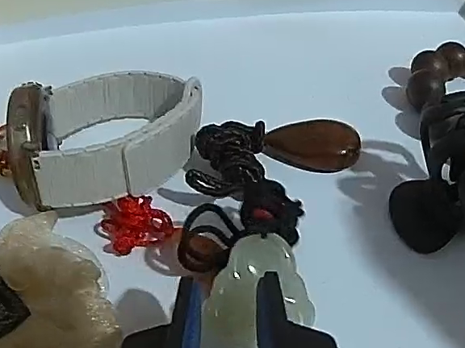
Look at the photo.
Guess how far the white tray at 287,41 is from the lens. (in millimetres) 263
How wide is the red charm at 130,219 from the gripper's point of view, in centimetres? 2.0
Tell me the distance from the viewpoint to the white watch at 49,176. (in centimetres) 15.1
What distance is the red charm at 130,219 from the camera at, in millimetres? 162
